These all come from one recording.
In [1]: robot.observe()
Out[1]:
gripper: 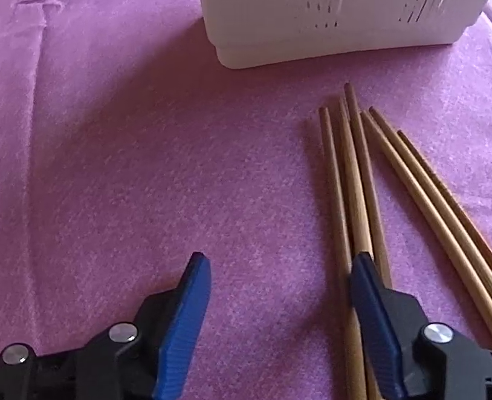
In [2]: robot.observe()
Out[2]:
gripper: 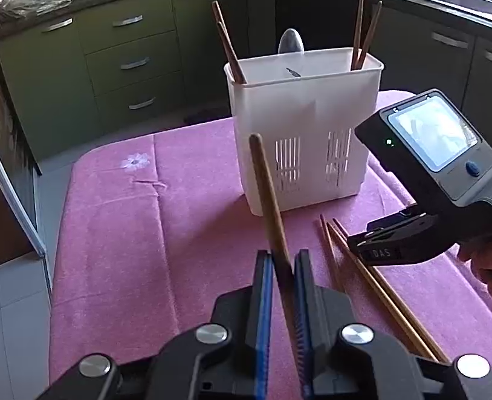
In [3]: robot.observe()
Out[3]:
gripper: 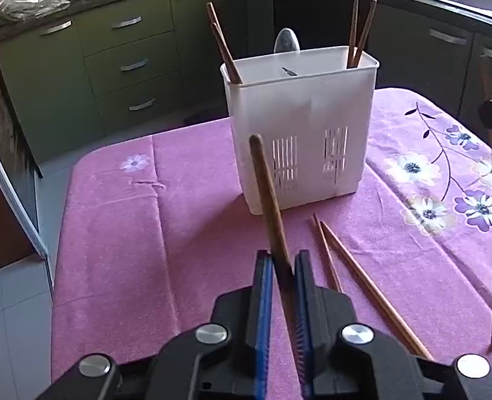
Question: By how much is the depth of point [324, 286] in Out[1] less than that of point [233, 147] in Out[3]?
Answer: 15.0 in

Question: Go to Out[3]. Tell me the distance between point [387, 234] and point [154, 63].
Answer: 65.4 in

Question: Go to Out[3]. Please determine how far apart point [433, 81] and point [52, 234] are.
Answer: 61.8 in

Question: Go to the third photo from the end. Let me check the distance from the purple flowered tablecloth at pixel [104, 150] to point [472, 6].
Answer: 7.2 in

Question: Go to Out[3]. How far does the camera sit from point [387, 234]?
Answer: 14.5 in

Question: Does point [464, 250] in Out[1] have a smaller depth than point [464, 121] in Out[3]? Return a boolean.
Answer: true

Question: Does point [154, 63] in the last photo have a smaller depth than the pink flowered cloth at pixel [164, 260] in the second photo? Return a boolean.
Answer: false

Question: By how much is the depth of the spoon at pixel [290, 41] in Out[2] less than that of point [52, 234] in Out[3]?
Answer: 43.6 in

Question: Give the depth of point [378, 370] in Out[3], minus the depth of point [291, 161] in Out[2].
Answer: -11.6 in

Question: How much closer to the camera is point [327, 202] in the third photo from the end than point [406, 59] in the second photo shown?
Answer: 35.5 in

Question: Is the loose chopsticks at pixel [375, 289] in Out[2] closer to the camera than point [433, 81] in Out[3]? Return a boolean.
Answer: true

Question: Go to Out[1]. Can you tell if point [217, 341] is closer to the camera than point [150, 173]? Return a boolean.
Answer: true

